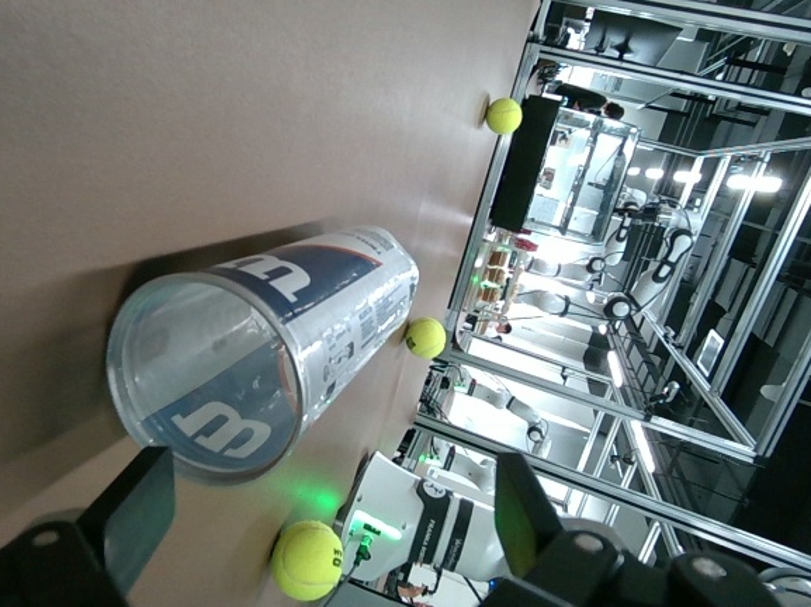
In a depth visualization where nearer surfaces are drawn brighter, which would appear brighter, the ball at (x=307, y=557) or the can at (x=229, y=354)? The can
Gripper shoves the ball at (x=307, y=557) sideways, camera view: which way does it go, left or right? Left
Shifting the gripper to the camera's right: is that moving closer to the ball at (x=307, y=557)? No
